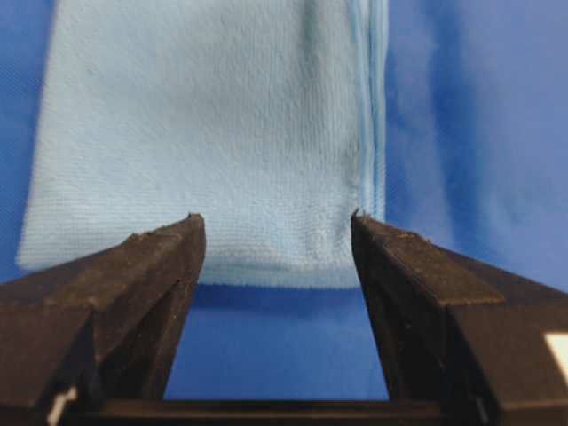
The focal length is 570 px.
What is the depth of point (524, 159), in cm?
22.1
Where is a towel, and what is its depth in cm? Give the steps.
Location: (203, 133)
Endpoints: (37, 137), (384, 145)
Size in the image = sqrt((384 - 37)^2 + (145 - 137)^2) = 347 px
Real size: about 13.9 cm
Distance from the camera = focal length * real size / size in the image = 570 * 13.9 / 347 = 22.8 cm
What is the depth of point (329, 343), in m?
0.205
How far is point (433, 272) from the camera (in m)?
0.099
